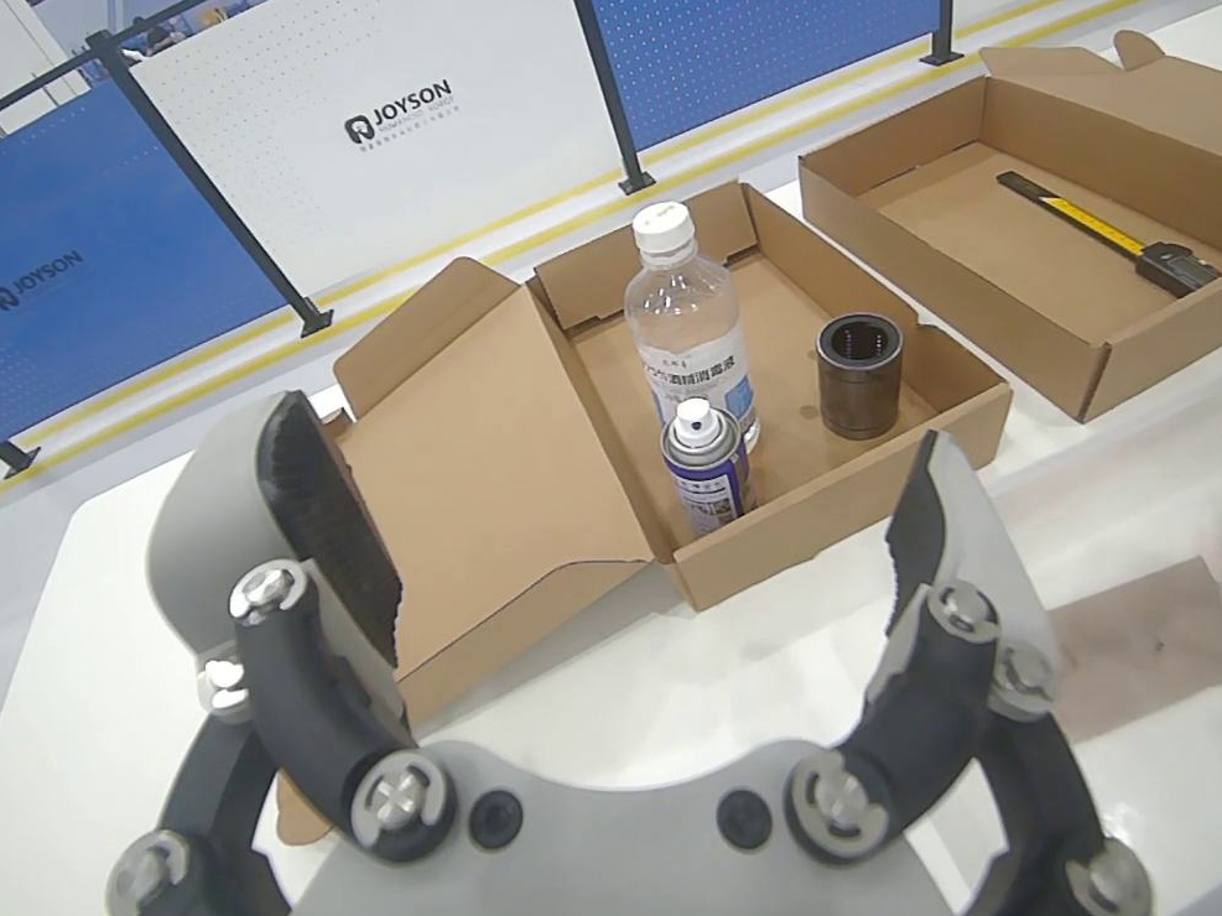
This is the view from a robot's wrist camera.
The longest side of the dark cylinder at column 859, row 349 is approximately 81 millimetres.
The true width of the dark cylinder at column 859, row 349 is 47 millimetres.
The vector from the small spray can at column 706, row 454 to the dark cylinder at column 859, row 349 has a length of 145 millimetres.
